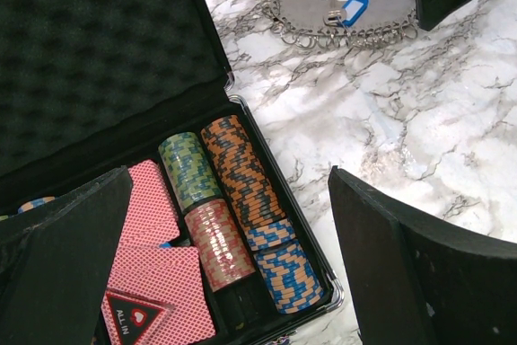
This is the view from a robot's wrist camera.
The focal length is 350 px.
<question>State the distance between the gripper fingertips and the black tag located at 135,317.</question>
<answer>That's about 8.5 inches.</answer>
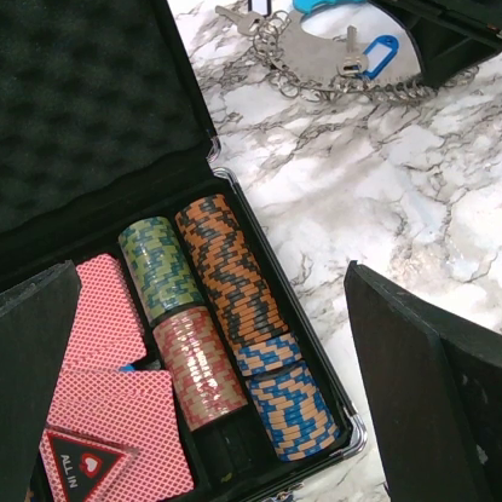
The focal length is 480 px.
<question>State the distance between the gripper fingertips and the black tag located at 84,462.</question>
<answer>That's about 8.5 inches.</answer>
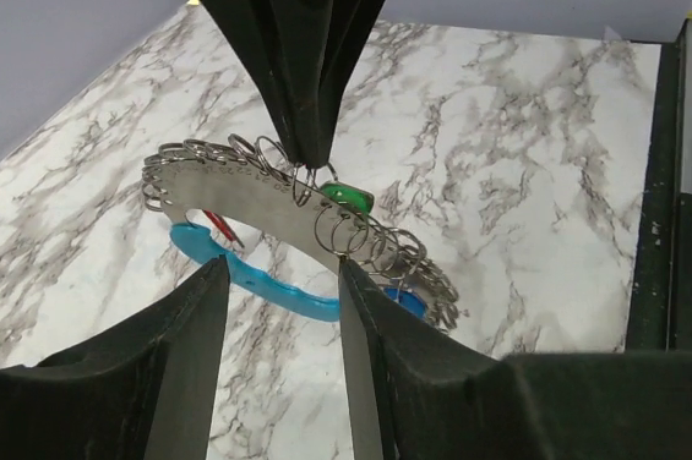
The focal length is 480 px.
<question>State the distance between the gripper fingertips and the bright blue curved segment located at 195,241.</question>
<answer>That's about 4.6 inches.</answer>
